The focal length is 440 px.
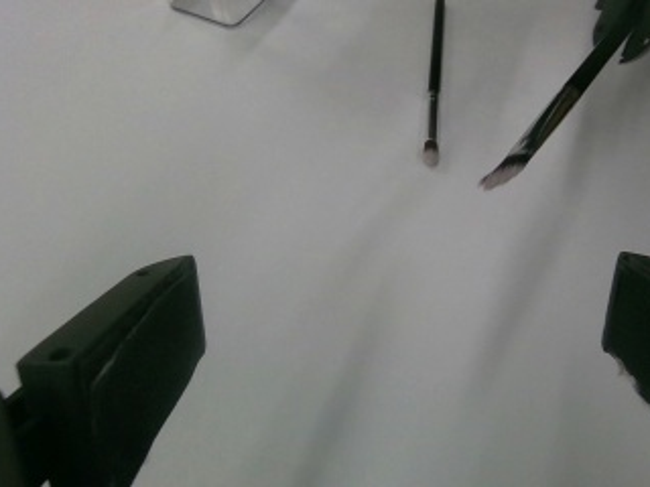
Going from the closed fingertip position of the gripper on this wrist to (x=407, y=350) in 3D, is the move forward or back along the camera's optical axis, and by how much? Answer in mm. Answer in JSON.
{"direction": "forward", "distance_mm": 76}

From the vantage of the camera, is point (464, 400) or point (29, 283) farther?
point (29, 283)

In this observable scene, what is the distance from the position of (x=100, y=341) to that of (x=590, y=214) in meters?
0.230

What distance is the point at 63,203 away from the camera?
23.7 cm

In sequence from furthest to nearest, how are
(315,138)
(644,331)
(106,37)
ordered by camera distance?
(106,37) → (315,138) → (644,331)

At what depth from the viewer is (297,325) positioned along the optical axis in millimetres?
197

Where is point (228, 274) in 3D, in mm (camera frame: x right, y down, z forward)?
(-45, 15, 211)

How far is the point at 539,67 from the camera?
275mm

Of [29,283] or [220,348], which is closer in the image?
[220,348]

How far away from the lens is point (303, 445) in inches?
6.76

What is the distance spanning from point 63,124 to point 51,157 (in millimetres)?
25

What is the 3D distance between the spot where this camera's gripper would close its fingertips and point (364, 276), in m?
0.094

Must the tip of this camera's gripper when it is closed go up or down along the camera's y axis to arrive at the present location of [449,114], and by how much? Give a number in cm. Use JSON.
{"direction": "up", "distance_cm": 8.4}

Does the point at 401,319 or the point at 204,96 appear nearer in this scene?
the point at 401,319

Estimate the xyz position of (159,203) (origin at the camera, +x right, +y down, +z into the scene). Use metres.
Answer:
(-0.084, -0.020, 0.234)

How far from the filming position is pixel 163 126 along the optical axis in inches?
10.29

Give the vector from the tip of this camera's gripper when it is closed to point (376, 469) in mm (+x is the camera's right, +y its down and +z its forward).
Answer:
(1, 79, 53)

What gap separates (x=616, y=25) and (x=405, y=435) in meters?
0.189

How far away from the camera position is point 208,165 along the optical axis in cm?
24.5

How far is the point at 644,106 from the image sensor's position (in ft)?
0.834

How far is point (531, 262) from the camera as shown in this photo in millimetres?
205

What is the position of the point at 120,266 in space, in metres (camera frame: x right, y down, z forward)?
(-0.096, 0.011, 0.216)

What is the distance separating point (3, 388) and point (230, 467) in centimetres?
10.1

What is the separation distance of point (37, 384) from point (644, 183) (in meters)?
0.274

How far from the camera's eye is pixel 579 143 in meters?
0.242

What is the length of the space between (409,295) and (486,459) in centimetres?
7.3

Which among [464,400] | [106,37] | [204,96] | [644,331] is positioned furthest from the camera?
[106,37]
